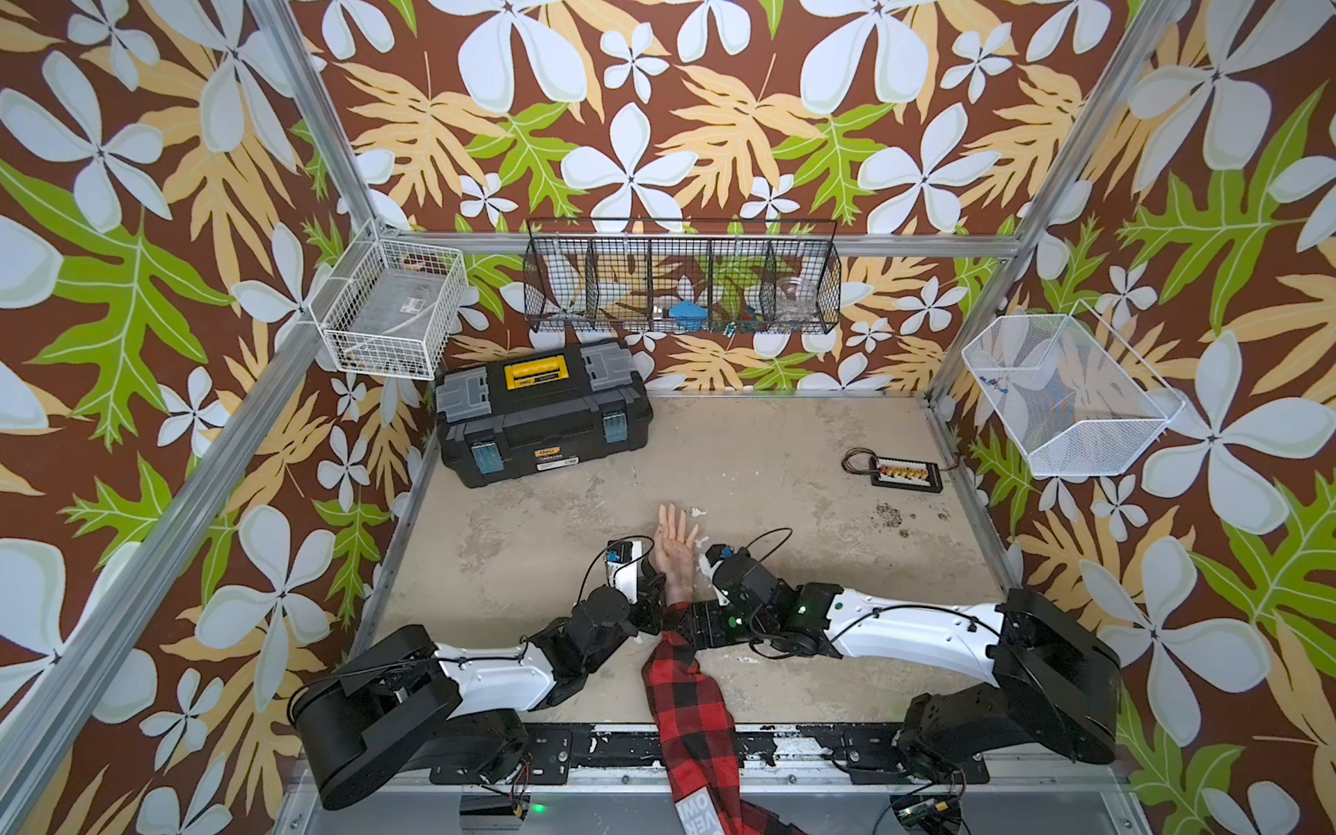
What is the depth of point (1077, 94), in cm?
78.5
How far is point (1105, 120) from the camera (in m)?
0.777
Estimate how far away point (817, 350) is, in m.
1.172
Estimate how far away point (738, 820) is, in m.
0.695
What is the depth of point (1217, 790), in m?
0.614
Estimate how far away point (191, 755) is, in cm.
57.8
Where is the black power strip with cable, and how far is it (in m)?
(907, 474), 1.070 m
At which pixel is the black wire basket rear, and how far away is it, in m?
(622, 276), 0.992 m
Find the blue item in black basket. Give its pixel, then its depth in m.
(690, 316), 0.958 m
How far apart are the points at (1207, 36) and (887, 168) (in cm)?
38.1
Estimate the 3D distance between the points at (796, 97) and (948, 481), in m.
0.791
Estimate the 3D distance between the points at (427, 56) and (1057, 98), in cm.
95.2
